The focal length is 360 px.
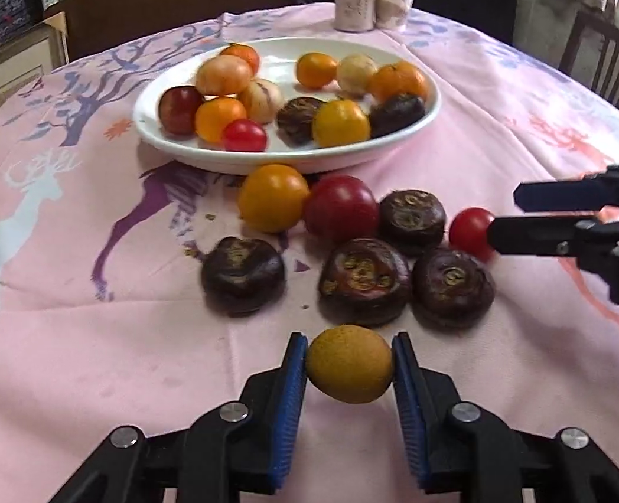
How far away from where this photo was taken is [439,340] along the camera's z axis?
153 mm

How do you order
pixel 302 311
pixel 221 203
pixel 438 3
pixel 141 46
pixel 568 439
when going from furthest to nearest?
pixel 438 3 > pixel 141 46 > pixel 221 203 > pixel 302 311 > pixel 568 439

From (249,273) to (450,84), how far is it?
32.7 cm

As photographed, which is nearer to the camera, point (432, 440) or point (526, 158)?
point (432, 440)

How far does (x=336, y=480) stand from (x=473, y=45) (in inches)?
21.92

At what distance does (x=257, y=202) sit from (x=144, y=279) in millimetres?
76

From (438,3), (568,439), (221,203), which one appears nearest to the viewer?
(568,439)

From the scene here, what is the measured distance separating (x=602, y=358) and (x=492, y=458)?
0.13 metres

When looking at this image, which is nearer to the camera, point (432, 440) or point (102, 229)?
point (432, 440)

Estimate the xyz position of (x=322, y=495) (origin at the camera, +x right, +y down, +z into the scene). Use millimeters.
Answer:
(2, 88, 110)

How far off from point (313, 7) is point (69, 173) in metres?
0.59

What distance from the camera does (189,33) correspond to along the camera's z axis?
53.0 cm

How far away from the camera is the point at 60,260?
0.20 m

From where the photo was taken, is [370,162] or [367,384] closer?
[367,384]

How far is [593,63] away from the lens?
3.252 ft

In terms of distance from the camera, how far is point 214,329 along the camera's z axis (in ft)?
0.54

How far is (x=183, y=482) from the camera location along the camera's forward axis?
5.4cm

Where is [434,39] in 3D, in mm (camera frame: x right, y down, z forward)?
(183, -329, 466)

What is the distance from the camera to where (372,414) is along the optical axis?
0.13 metres

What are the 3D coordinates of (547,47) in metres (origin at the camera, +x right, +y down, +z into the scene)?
(1.056, -0.951, 1.204)

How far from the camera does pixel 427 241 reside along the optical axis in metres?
0.18

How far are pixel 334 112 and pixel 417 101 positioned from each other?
6.4 cm

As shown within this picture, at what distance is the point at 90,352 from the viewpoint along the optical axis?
153 mm
